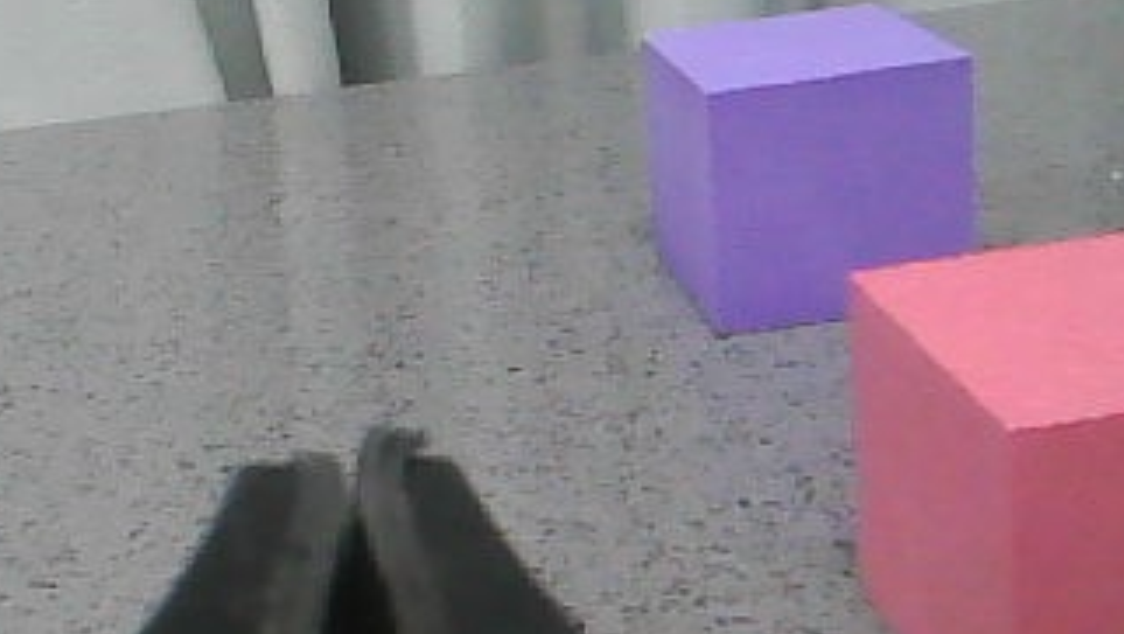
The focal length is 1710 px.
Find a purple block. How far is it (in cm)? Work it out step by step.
Pixel: (810, 131)
Opposite edges: (654, 186), (970, 147)
Size in pixels = √((970 - 654)² + (186 - 147)²) = 318 px
Actual size ≈ 7.7 cm
Depth = focal length × actual size / size in pixels = 1710 × 7.7 / 318 = 41.4 cm
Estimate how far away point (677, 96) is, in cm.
40.9
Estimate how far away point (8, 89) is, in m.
0.65
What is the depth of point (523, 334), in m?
0.41
